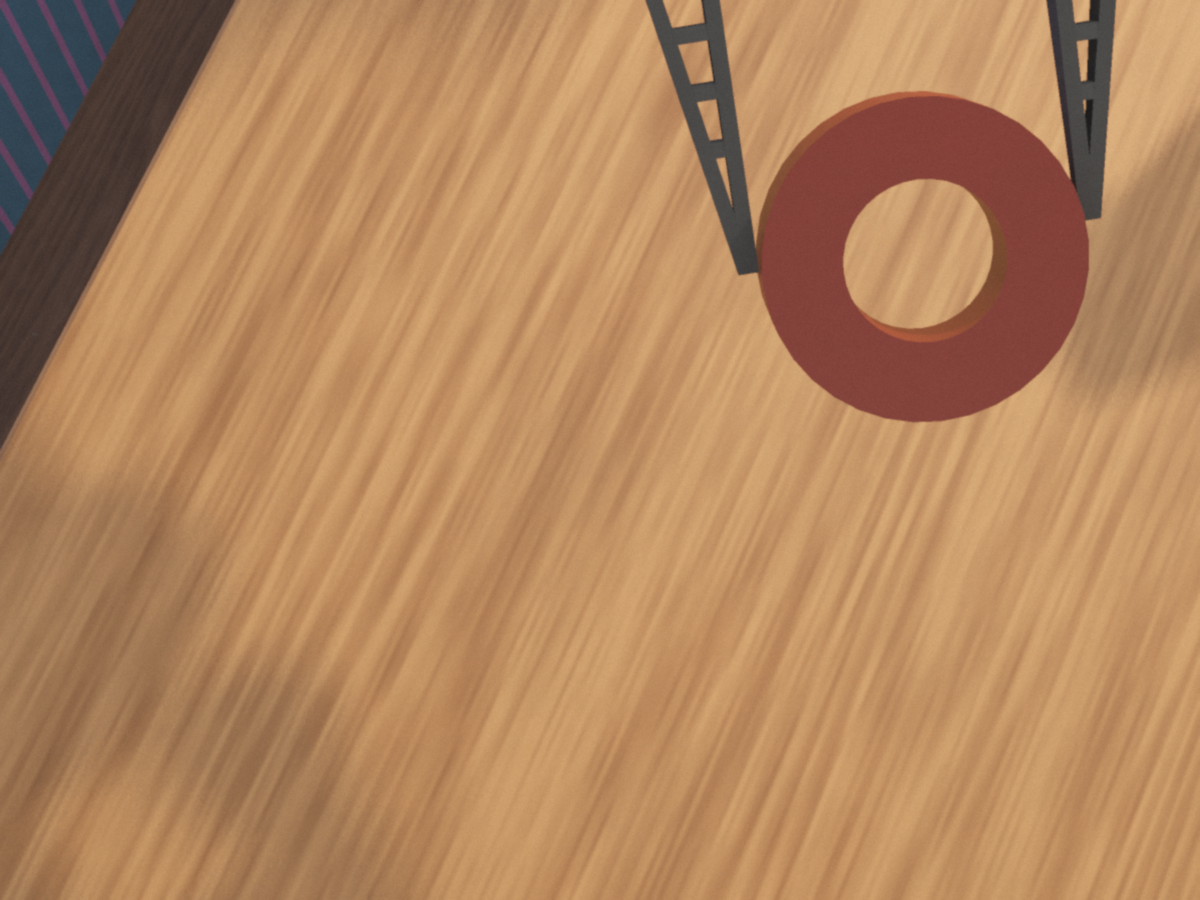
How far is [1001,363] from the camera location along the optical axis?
1.620 ft

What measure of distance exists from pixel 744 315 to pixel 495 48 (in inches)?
4.09

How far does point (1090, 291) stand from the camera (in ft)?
2.24

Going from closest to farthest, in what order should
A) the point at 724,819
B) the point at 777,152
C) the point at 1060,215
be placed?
the point at 1060,215
the point at 724,819
the point at 777,152

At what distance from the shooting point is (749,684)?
65.6cm

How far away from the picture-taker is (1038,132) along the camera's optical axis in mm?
696

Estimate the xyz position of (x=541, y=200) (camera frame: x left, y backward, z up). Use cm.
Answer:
(1.6, -69.0, 6.9)

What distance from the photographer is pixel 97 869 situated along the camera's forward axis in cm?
64.3

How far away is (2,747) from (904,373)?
0.28m

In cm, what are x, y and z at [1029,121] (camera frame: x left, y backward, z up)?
(-11.9, -69.6, 9.1)

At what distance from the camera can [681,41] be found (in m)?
0.49

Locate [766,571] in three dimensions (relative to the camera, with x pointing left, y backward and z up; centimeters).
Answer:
(-4.4, -66.4, -3.2)

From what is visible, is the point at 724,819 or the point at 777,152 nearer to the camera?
the point at 724,819

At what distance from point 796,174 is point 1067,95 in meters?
0.06

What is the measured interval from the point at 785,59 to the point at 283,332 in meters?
0.16

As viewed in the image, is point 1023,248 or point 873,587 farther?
point 873,587

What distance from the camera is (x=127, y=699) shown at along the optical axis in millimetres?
654

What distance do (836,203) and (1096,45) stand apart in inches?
2.32

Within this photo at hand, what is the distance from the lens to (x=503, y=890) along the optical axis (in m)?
0.64

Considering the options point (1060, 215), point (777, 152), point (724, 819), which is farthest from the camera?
point (777, 152)

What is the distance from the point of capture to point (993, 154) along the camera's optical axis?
0.49 m

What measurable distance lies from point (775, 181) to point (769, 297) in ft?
0.08
